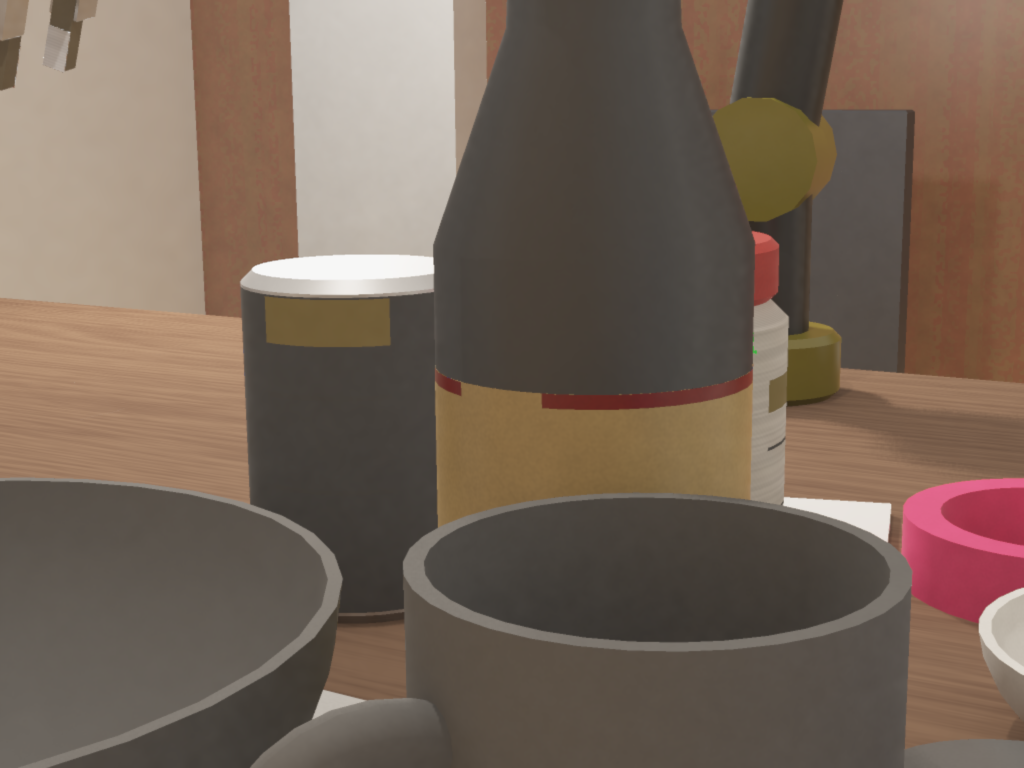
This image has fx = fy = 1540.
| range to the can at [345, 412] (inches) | 18.6 |
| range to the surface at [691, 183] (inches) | 10.5 |
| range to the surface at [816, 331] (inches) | 32.3 |
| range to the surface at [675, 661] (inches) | 7.4 |
